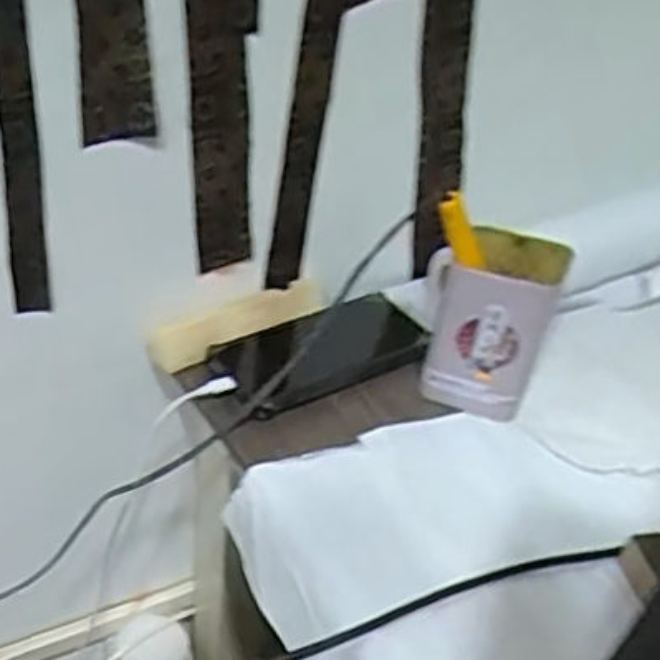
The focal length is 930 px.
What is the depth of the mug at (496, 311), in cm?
65.9
